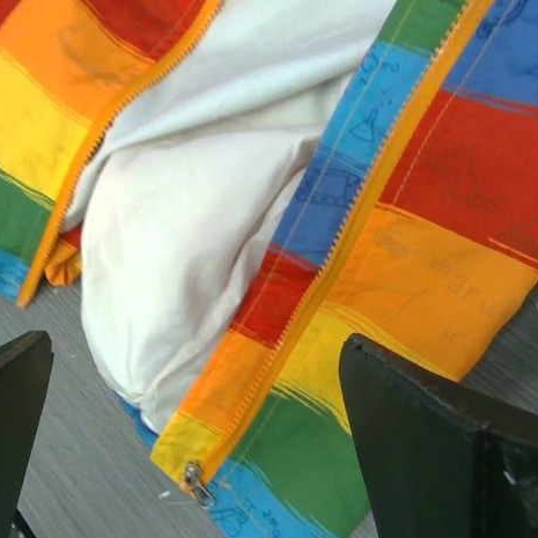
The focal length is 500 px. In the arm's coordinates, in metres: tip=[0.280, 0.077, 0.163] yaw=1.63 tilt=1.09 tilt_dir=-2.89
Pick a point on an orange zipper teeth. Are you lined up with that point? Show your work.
Orange zipper teeth: pixel (184, 46)
Where the gripper would land if lowered vertically: (278, 358)
Error right in the image ≈ -0.048 m
Error up in the image ≈ 0.185 m
Image right, in the arm's axes = (cos(yaw), sin(yaw)) = (cos(1.63), sin(1.63)) = (-0.059, 0.998)
Image up, in the arm's axes = (-sin(yaw), cos(yaw)) = (-0.998, -0.059)
Move = error right × image right + error up × image up = -0.048 × (-0.059, 0.998) + 0.185 × (-0.998, -0.059) = (-0.182, -0.059) m
New position = tip + move = (0.280, 0.077) + (-0.182, -0.059) = (0.098, 0.018) m
Length of the move = √((-0.182)² + (-0.059)²) = 0.191 m
Lined up (within 0.02 m)? 0.191 ≥ 0.02, so no
